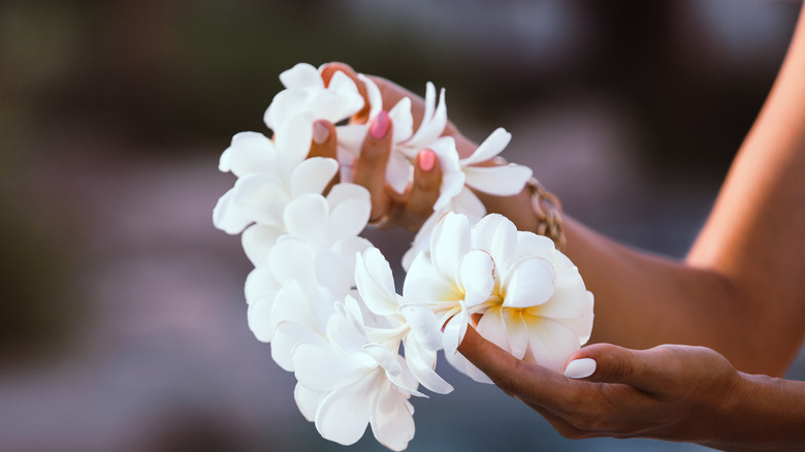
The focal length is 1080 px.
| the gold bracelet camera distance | 69.6 cm. |
